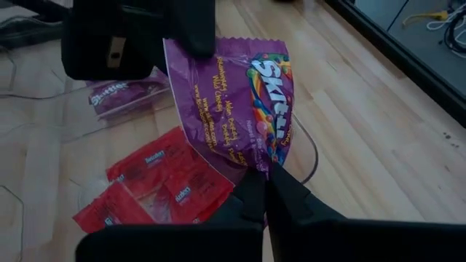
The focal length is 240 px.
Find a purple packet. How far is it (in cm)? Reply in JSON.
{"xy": [231, 88], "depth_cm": 10.0}
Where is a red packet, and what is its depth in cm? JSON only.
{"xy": [115, 209], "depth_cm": 26.6}
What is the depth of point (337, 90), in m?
0.358
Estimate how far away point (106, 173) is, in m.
0.304
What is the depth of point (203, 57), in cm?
9.8
